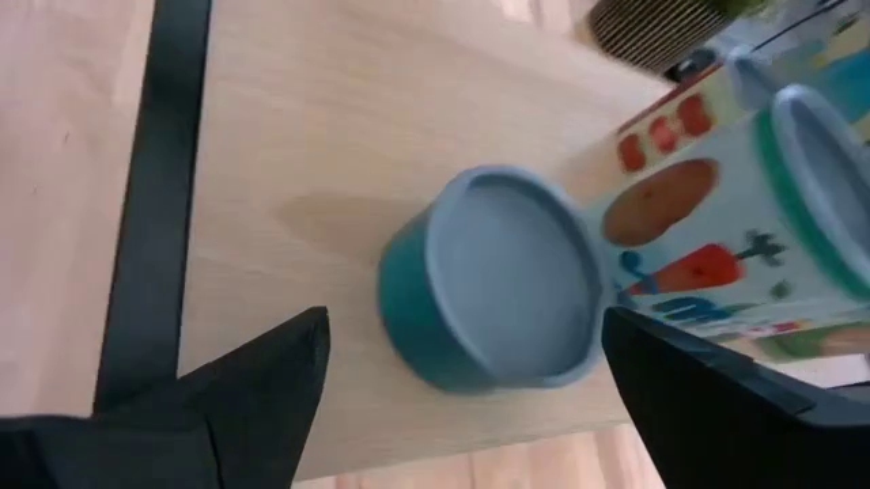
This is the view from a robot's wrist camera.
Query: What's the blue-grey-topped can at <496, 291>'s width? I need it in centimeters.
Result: Around 7.0 centimetres.
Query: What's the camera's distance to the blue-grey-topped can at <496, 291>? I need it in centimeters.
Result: Around 12.5 centimetres.
